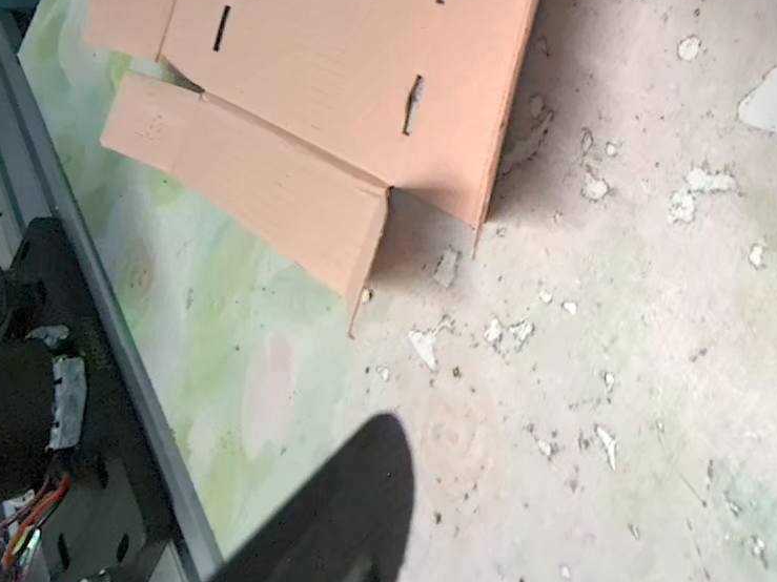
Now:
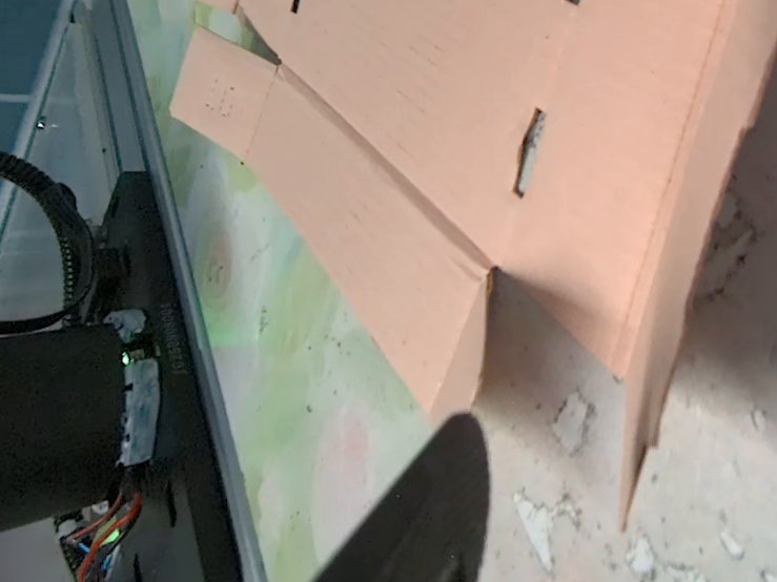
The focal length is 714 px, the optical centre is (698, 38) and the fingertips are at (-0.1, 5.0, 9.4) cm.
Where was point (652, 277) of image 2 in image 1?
[493, 156]
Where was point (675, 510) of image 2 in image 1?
[512, 292]
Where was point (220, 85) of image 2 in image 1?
[148, 115]
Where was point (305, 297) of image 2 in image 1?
[231, 265]
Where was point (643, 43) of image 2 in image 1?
[485, 19]
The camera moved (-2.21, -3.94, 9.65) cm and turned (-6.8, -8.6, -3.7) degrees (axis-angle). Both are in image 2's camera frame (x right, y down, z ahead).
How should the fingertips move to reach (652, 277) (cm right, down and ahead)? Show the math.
In image 1: (493, 156)
Lens distortion: small
With the camera's turn undone = (493, 156) rotated by (6.8, 8.6, 3.7) degrees = (603, 58)
Shift in y = 58 - 277 = -219 px
Pixels from centre = 58 - 38 = 20 px
Depth = (focal length * move down - pixels from centre * move ahead) / shift = (714 * (-3.94) - 20 * 9.65) / (-219) = (-2813.16 - 193) / (-219) = -3006.16 / (-219) = 13.7 cm
Right of the camera: about -0.9 cm
Down from the camera: about 4.3 cm
From the fingertips = (right, down, depth) - fingertips = (-0.9, 4.3, 13.7) - (-0.1, 5.0, 9.4) = (-0.8, -0.7, 4.3) cm
Is that point where the fingertips would close? no
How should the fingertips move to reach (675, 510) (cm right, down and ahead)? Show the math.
In image 1: (512, 292)
Lens distortion: small
With the camera's turn undone = (512, 292) rotated by (6.8, 8.6, 3.7) degrees = (615, 186)
Shift in y = 186 - 510 = -324 px
Pixels from centre = 186 - 38 = 148 px
Depth = (focal length * move down - pixels from centre * move ahead) / shift = (714 * (-3.94) - 148 * 9.65) / (-324) = (-2813.16 - 1428.2) / (-324) = -4241.36 / (-324) = 13.1 cm
Right of the camera: about -0.4 cm
Down from the camera: about 8.1 cm
From the fingertips = (right, down, depth) - fingertips = (-0.4, 8.1, 13.1) - (-0.1, 5.0, 9.4) = (-0.3, 3.1, 3.7) cm
Is that point where the fingertips would close? no
